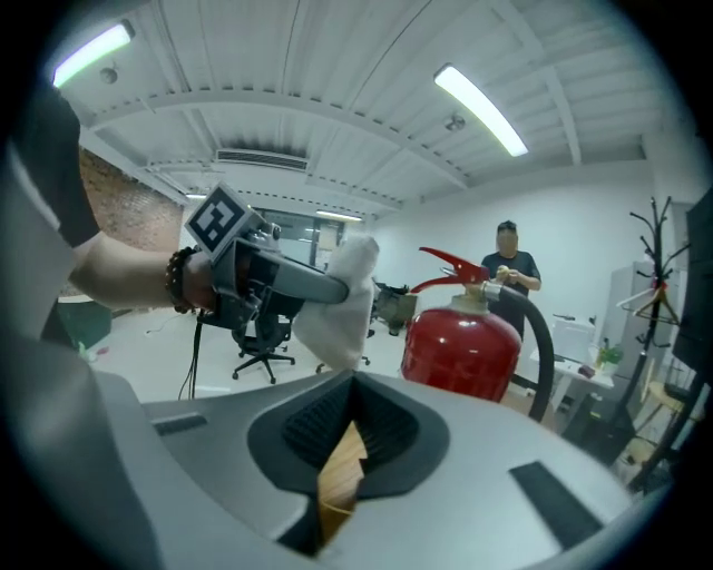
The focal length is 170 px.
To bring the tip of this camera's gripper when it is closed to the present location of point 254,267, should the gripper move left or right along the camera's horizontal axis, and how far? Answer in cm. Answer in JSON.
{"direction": "left", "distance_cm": 9.2}

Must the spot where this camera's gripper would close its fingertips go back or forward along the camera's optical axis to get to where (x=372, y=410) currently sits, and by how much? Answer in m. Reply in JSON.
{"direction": "back", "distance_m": 0.027}

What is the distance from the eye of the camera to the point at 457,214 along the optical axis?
255.5 centimetres

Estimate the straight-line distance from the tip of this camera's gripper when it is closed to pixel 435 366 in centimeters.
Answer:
8.6

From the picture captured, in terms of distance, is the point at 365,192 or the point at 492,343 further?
the point at 365,192

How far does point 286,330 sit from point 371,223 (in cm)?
438.7

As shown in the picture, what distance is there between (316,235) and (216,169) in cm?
306.3

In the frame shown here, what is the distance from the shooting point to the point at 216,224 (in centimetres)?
13.0

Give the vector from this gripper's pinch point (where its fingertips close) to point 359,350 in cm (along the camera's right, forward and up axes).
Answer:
(1.2, 7.1, -2.2)

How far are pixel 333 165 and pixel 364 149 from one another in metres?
0.760

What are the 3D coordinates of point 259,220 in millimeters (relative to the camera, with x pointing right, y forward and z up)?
(-104, 161, 67)

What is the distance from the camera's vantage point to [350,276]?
0.177 meters

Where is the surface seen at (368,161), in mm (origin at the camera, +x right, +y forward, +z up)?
(223, 2482, 2049)

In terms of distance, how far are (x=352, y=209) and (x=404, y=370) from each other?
203.31 inches

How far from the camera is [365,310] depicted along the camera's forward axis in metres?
0.181

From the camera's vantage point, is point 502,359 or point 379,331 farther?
point 379,331

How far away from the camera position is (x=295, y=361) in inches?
73.80

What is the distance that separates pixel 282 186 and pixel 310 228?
1.496m

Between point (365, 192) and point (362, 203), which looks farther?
point (362, 203)

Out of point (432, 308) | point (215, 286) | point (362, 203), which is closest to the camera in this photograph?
point (215, 286)

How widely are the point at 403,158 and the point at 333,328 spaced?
9.744 feet

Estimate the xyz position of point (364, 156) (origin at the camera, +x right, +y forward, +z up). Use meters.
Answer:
(0.158, 2.331, 2.040)

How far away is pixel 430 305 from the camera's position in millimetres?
3019

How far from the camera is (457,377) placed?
0.118m

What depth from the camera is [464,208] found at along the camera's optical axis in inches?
95.48

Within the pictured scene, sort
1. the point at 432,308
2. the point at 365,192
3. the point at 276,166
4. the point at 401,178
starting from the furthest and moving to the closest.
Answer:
the point at 365,192 > the point at 401,178 > the point at 276,166 > the point at 432,308

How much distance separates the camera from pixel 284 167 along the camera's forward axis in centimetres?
218.4
